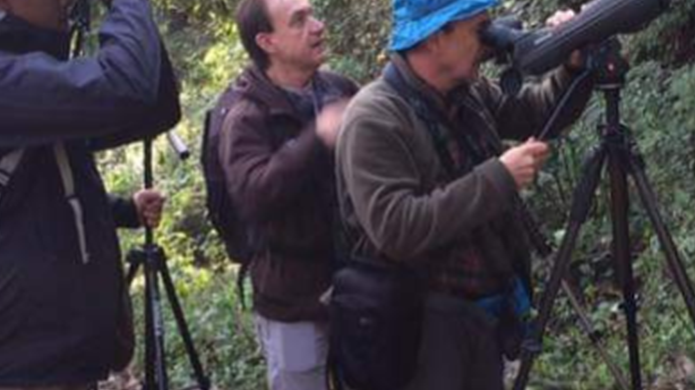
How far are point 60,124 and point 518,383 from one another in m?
1.38

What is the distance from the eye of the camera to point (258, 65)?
13.6 feet

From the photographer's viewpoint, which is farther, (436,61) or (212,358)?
(212,358)

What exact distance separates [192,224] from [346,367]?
6.24 m

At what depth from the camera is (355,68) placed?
33.8ft

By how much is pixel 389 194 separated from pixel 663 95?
481 centimetres

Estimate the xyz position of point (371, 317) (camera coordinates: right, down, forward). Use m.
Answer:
(0.07, 0.33, 3.30)

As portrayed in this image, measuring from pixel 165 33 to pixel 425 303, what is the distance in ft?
49.1

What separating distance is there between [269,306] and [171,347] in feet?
8.94

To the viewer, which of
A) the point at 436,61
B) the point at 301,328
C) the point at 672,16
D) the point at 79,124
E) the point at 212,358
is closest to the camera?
the point at 79,124

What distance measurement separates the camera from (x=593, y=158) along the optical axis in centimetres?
330

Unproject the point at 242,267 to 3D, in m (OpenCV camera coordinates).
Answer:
(-0.38, 0.26, 4.36)

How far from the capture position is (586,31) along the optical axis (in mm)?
3187

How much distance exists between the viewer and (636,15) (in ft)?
10.2

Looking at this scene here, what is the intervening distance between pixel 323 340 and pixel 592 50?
1.41 meters

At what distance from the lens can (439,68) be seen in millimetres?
3387

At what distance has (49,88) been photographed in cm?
279

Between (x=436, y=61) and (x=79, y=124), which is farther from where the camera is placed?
(x=436, y=61)

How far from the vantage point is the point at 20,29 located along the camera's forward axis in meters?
3.01

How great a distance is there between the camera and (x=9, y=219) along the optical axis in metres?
2.92

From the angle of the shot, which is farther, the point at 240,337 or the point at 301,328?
the point at 240,337

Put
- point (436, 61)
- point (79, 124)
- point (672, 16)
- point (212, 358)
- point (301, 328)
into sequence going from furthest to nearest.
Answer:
point (672, 16) > point (212, 358) > point (301, 328) > point (436, 61) > point (79, 124)

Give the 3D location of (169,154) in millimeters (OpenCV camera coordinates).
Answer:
(-1722, -389, 11792)
